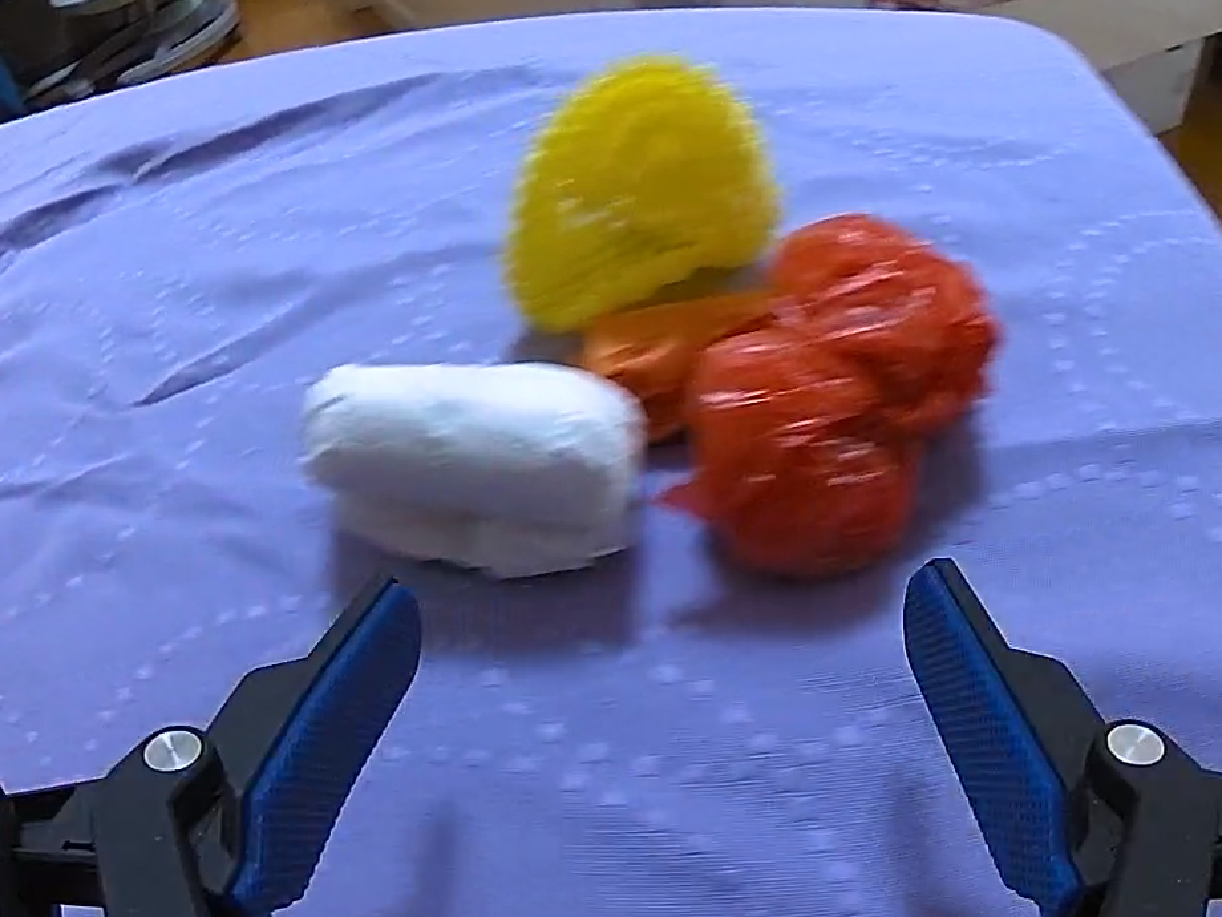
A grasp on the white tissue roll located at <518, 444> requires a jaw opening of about 2.6 cm.
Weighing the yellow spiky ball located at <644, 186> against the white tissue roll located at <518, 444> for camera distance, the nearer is the white tissue roll.
